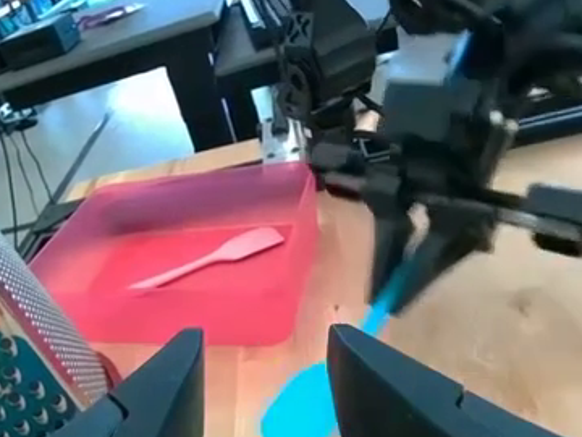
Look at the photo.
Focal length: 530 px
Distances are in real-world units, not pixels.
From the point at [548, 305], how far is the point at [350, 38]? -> 0.291m.
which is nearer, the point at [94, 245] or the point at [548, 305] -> The point at [548, 305].
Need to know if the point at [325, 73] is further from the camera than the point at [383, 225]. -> Yep.
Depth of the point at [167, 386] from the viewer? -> 0.074m.
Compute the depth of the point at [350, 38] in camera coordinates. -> 0.517m.
